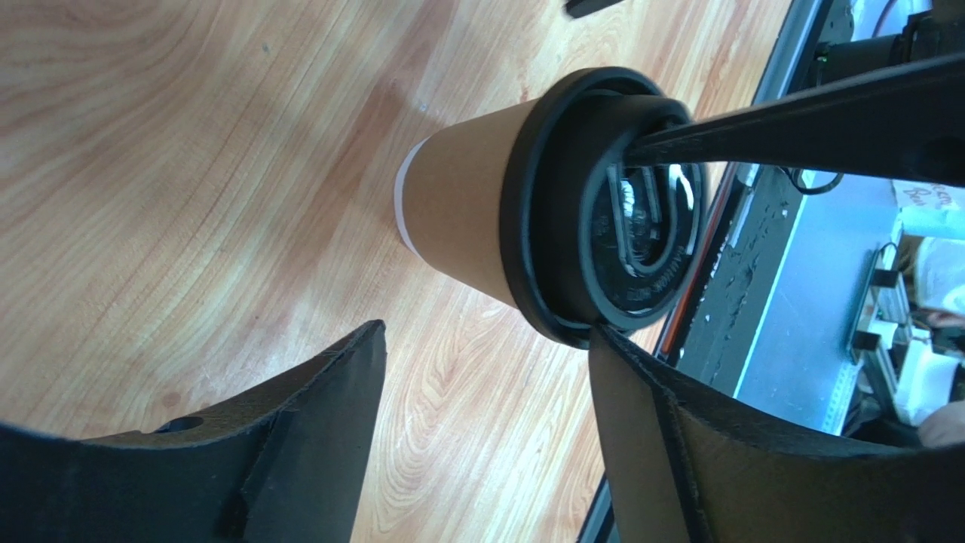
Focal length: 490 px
> whats the distance gripper tips -> the black lid seen at 606,221
Use cm.
About 5.0 cm.
> Check whether the tan paper cup seen at 464,221 sits less than 7 cm away from the jaw tips. (yes/no)
Yes.
